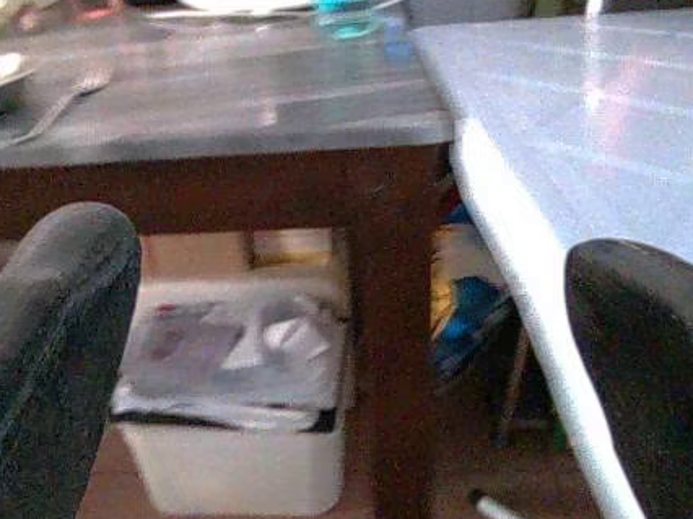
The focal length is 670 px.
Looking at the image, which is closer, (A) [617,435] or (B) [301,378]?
(A) [617,435]

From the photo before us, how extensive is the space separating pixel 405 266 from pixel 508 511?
607 millimetres

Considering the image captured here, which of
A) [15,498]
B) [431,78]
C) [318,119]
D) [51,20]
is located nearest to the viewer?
[15,498]

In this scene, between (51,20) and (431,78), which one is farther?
(51,20)

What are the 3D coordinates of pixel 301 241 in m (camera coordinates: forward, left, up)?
(1.082, 0.074, 0.031)

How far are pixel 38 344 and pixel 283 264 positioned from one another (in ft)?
3.278

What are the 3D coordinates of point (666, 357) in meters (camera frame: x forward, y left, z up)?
(0.079, -0.037, -0.011)

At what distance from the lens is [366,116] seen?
1.515 ft

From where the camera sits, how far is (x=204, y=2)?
0.788 m

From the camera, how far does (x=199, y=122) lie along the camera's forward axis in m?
0.468

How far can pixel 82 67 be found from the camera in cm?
63.4

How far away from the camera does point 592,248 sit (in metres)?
0.101

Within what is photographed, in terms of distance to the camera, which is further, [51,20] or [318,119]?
[51,20]

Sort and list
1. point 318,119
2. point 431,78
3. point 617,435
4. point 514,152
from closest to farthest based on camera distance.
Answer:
point 617,435 → point 514,152 → point 318,119 → point 431,78

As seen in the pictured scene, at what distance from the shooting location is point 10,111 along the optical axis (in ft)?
1.694

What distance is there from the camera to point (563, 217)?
0.304 meters

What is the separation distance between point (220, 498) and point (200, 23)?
0.682 meters

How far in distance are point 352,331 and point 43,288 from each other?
3.204 ft

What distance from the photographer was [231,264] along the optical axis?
105.9 centimetres

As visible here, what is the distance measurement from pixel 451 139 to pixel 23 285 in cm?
41.6

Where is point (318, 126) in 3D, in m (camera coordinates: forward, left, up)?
(0.456, 0.020, 0.094)

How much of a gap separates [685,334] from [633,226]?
23.5 centimetres

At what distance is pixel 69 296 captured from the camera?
0.073 meters
